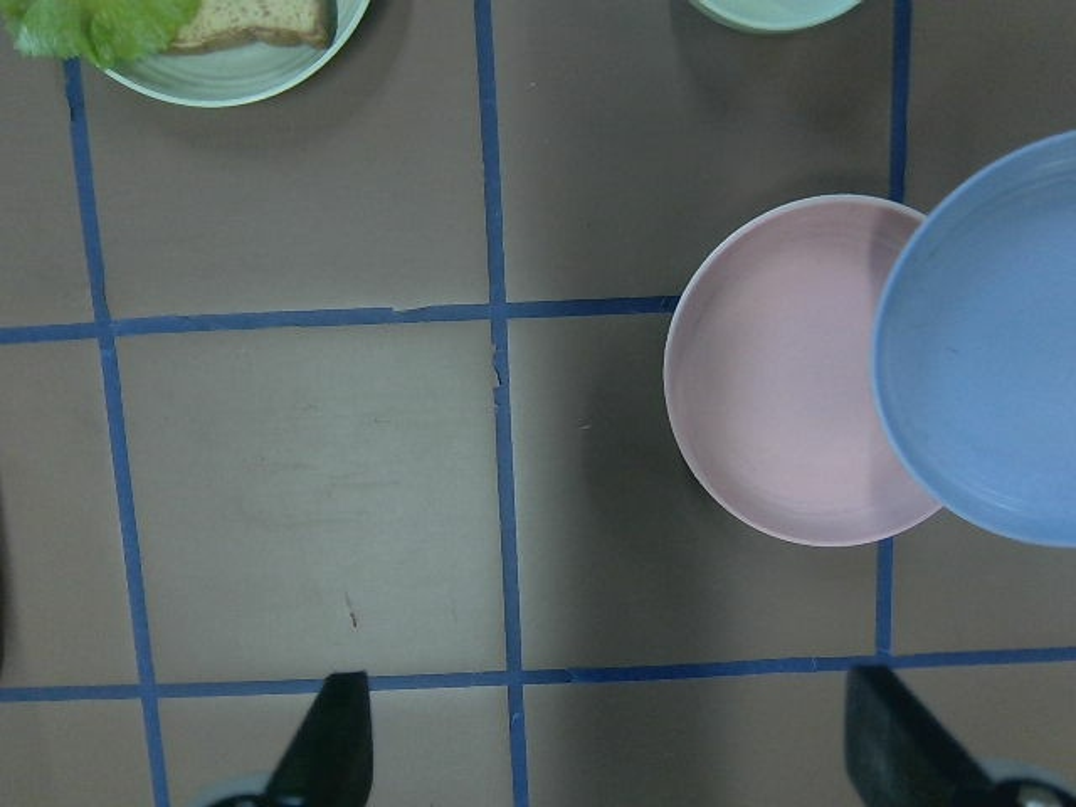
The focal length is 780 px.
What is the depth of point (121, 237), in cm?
46.2
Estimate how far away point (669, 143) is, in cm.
45.7
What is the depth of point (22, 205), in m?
0.459
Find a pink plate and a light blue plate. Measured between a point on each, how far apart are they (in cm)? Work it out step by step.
Pink plate: pixel (779, 432), depth ≈ 47.4 cm
Light blue plate: pixel (977, 311), depth ≈ 39.6 cm
Gap across the image ≈ 10.1 cm
Depth gap = 47.4 - 39.6 = 7.8 cm
Total distance = √(gap across the image² + depth gap²) = √(10.1² + 7.8²) = 12.8 cm
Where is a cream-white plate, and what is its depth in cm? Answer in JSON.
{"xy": [247, 74], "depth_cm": 44.0}
